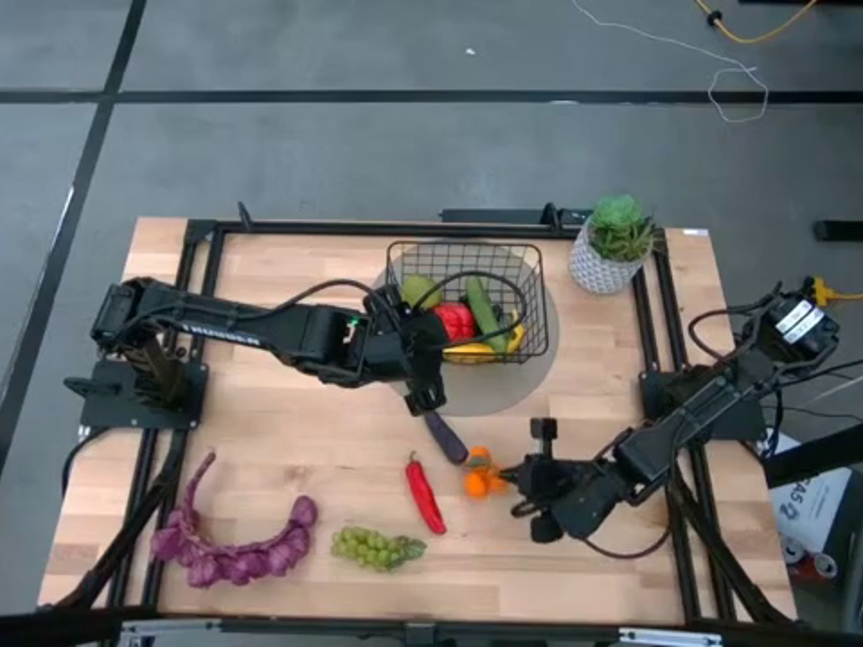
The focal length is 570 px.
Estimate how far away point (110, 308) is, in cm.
67.7
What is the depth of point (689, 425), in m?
0.715
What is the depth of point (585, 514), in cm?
73.6
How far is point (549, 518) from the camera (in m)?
0.848
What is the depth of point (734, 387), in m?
0.679
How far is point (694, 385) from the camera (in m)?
0.893
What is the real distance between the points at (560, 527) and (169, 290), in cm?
64.6
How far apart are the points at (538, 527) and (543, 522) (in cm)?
1.1
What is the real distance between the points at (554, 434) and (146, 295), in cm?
60.7
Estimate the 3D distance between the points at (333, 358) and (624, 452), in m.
0.410
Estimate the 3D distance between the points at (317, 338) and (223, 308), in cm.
11.3
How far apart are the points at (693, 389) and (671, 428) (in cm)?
20.0
